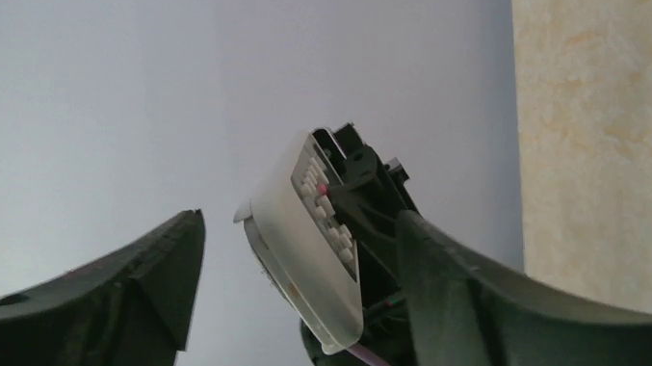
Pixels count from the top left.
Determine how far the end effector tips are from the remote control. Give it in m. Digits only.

0.032

